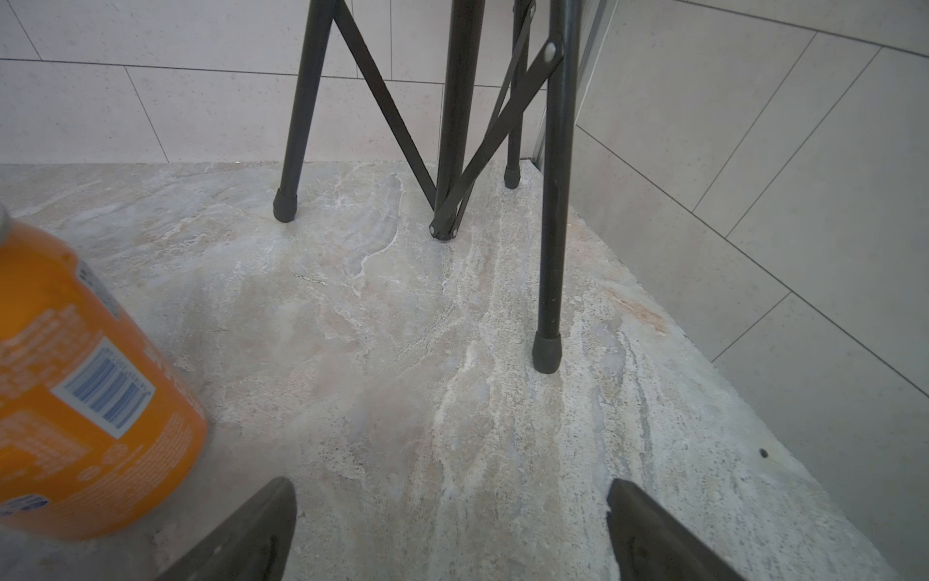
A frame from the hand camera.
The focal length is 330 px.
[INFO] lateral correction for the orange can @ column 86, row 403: Left.
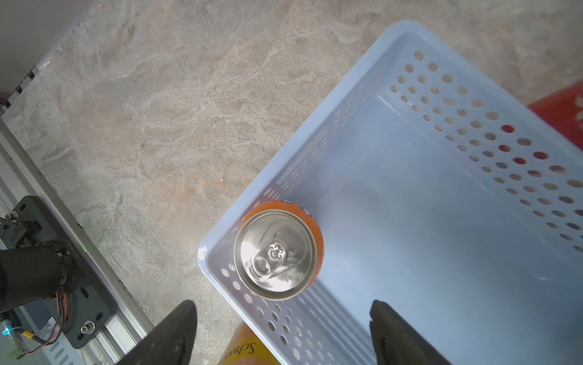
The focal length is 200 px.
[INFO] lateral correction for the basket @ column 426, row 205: Right.
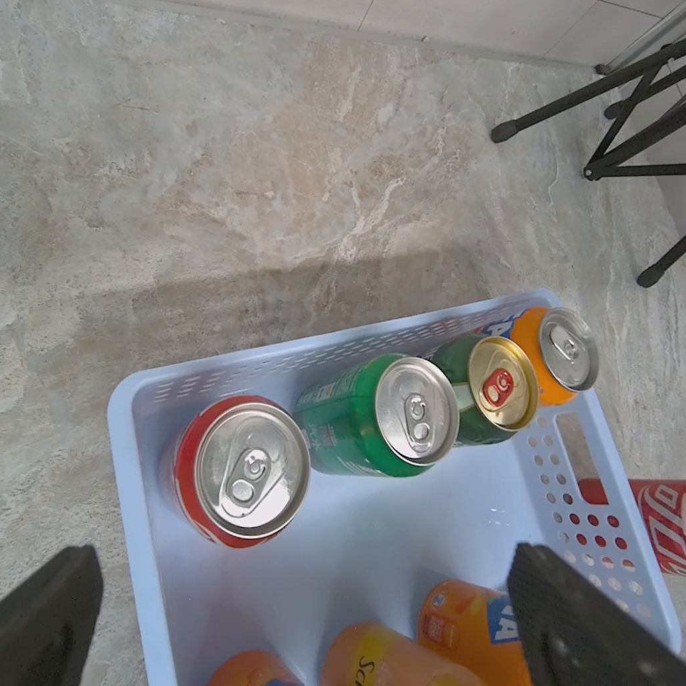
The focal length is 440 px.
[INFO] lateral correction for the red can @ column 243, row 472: Left.
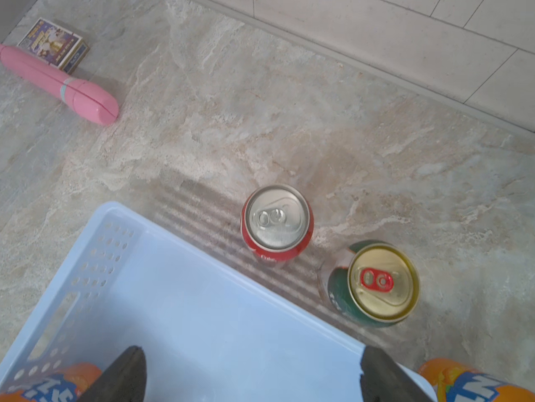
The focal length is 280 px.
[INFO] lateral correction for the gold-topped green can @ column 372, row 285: Right.
